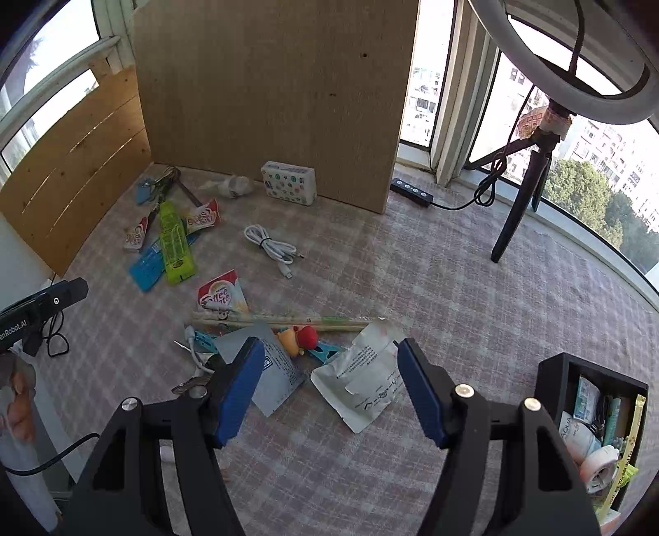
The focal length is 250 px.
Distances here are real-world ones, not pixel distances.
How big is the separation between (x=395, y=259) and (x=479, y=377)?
0.169 metres

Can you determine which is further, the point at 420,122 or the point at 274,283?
the point at 420,122

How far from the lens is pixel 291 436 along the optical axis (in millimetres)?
204

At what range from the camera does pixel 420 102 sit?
311 millimetres

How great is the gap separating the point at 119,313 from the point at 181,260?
0.134 metres

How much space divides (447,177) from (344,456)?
39.4cm

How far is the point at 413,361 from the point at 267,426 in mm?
186

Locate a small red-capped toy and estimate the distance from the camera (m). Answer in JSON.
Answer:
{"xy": [301, 338], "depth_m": 0.230}

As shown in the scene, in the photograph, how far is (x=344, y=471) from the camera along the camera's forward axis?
0.185m

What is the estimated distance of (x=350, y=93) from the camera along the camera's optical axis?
230 mm

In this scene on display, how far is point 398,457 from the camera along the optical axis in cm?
18.9

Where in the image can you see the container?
[552,371]

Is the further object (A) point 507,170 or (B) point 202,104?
(A) point 507,170

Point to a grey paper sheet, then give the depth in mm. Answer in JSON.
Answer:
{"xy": [272, 371], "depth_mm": 199}

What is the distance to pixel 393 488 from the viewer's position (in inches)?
6.77

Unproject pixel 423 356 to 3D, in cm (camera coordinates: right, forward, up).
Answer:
(3.8, 9.6, -3.4)

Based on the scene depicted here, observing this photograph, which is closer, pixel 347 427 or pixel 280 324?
pixel 347 427

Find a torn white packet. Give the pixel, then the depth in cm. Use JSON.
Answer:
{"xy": [363, 384], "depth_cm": 20.6}

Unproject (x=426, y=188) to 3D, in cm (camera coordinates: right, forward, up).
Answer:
(14.9, 36.0, 13.5)

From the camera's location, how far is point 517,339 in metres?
0.237

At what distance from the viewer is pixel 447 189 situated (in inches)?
14.15
